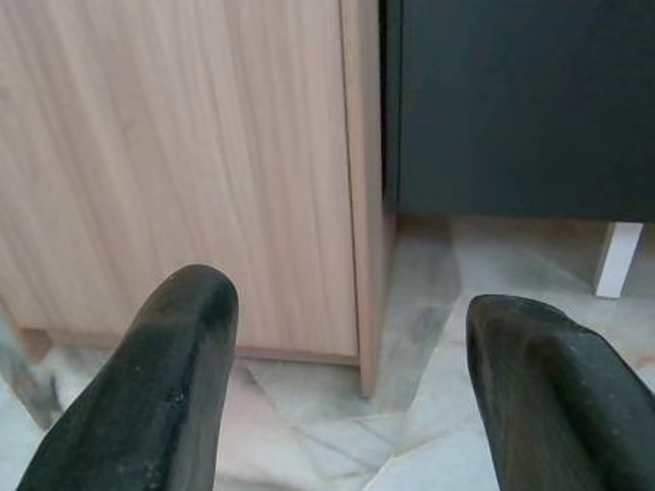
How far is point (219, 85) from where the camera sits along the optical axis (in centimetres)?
60.3

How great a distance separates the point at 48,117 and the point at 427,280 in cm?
67.5

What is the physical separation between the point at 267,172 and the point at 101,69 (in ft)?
0.66

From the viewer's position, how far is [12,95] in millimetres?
652

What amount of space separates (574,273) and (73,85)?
0.86 m

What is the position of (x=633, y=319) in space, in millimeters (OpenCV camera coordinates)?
(493, 120, 958)

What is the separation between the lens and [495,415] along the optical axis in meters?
0.09

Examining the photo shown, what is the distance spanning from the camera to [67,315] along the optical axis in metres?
0.87

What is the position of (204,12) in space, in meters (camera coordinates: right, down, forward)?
(-0.116, -0.218, 0.559)

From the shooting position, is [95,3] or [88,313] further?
[88,313]

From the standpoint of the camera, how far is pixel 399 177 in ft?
2.71

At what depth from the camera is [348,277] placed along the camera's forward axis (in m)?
0.73

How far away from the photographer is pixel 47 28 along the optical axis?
1.954 ft

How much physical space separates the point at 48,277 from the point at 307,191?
16.56 inches

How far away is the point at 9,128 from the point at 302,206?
35.3cm

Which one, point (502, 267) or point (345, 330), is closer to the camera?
point (345, 330)

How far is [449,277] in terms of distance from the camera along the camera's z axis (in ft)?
3.53

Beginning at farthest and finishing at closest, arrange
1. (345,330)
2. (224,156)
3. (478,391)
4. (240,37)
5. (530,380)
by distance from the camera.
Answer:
(345,330) > (224,156) > (240,37) > (478,391) > (530,380)

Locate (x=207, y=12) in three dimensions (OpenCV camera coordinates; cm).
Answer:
(-11.3, -21.8, 55.8)

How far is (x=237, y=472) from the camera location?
2.554 feet

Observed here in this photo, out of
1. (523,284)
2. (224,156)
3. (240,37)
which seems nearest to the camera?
(240,37)

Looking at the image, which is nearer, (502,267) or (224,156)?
(224,156)

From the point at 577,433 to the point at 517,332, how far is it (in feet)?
0.07
